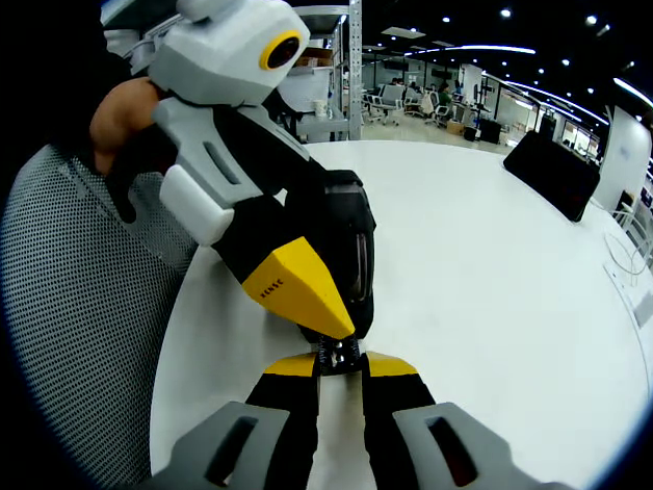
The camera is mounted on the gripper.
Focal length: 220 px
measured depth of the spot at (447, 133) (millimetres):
3206
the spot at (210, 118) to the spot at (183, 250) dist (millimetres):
175
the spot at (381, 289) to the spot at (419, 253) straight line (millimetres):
56
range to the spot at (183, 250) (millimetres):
208
